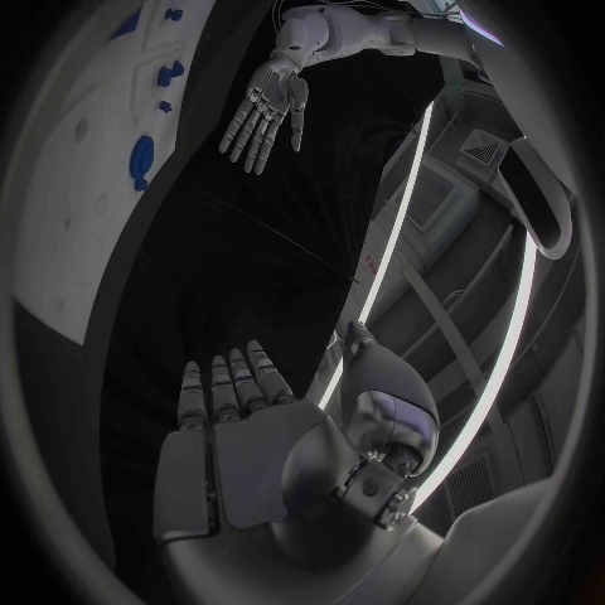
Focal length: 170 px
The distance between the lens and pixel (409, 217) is 2017mm.
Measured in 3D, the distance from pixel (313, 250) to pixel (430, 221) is 1984mm.
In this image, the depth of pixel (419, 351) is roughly 1781mm.
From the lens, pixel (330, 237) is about 1062mm away.
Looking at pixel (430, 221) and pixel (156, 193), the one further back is pixel (430, 221).
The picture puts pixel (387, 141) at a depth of 1006mm.
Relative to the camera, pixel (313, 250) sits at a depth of 1017mm.
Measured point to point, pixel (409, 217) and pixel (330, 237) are 1786mm apart.
